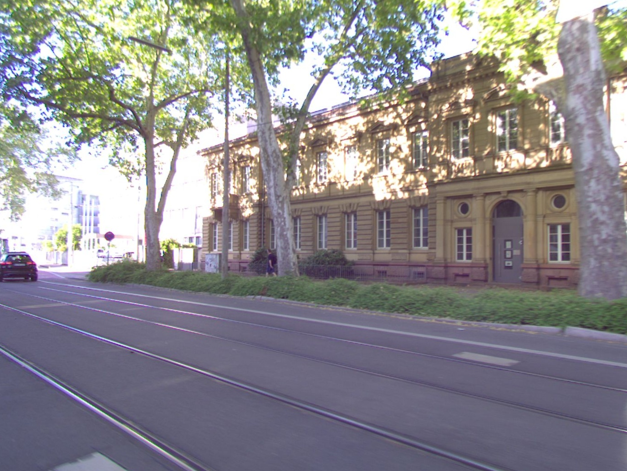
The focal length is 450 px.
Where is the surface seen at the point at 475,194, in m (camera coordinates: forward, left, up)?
(21.63, -7.78, 1.89)

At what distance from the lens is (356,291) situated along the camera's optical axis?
14338mm

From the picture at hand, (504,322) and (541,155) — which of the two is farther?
(541,155)

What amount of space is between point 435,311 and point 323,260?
14.6 metres

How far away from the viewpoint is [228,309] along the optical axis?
498 inches

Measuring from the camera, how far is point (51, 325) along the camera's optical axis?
30.2 ft

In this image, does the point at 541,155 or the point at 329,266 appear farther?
the point at 329,266

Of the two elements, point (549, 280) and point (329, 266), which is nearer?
point (549, 280)

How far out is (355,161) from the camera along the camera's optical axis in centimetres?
2813

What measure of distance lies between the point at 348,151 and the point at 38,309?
2117 cm

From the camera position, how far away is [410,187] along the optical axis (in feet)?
82.5

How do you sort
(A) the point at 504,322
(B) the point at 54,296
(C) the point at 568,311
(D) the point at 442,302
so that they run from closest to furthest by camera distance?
(C) the point at 568,311 < (A) the point at 504,322 < (D) the point at 442,302 < (B) the point at 54,296

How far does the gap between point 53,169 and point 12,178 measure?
7.09 metres

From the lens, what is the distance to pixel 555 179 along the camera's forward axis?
19211 mm

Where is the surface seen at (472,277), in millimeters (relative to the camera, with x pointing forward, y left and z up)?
(21485, -7598, -1959)

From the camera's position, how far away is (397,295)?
41.1 ft

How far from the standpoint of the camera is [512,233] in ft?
68.8

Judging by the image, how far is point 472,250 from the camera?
25.1 metres

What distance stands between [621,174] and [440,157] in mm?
14632

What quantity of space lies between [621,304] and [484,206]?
13.3m

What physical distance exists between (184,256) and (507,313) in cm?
3612

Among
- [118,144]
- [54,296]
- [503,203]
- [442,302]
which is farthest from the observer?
[118,144]

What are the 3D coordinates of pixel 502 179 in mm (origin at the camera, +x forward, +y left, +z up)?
(20767, -8734, 2480)
